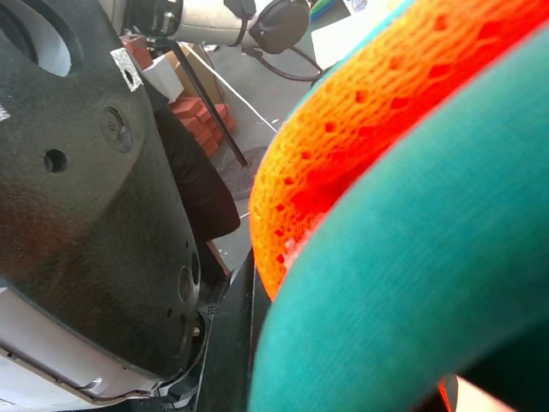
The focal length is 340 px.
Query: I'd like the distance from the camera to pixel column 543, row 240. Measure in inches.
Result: Around 1.9 inches.
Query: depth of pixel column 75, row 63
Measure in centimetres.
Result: Close to 16.0 centimetres.
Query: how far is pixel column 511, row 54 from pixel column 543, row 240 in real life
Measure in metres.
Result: Just about 0.028 metres.
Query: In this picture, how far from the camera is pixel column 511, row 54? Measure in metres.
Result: Looks like 0.050 metres.
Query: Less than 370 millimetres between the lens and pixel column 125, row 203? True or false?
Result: True.
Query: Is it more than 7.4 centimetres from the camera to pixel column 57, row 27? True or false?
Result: True.
